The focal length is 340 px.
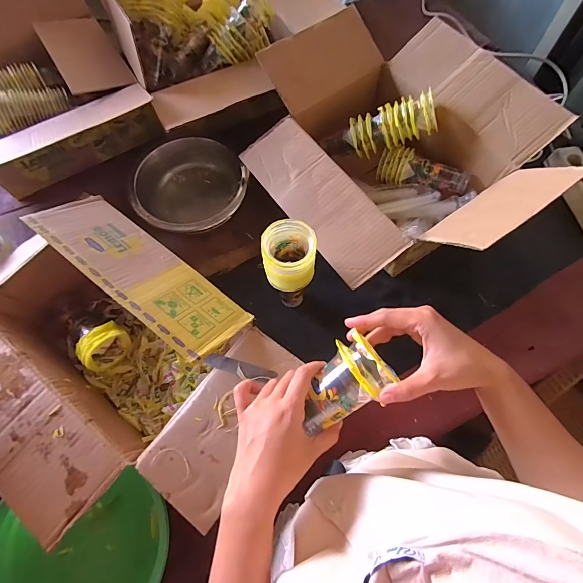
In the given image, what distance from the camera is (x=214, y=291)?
0.50m

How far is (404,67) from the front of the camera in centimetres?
66.7

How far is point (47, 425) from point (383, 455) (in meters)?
0.42

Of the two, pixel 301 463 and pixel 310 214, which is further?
pixel 310 214

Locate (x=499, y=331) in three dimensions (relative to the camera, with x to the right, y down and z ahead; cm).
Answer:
(37.1, 7.2, 60.8)

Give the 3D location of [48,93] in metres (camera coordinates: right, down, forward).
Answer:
(-0.479, -0.390, 0.690)

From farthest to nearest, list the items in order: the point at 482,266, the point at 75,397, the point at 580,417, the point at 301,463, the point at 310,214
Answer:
the point at 580,417 > the point at 482,266 > the point at 310,214 > the point at 75,397 > the point at 301,463

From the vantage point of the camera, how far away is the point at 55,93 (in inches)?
27.32

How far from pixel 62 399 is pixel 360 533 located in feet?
1.32

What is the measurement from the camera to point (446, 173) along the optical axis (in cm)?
64.8

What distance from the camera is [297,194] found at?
595 mm

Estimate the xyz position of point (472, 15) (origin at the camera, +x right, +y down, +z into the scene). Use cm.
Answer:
(53.4, -81.4, 102.1)

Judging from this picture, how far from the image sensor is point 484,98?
2.013ft

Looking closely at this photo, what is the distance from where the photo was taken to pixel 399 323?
12.64 inches

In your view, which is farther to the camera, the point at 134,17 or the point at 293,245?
the point at 134,17

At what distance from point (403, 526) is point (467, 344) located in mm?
161

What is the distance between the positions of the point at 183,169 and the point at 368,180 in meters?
0.38

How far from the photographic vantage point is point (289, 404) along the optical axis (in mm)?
306

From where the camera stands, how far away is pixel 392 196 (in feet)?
2.26

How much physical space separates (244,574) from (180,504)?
17.5cm

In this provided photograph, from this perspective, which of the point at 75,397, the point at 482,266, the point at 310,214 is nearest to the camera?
the point at 75,397

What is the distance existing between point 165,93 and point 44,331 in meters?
0.48
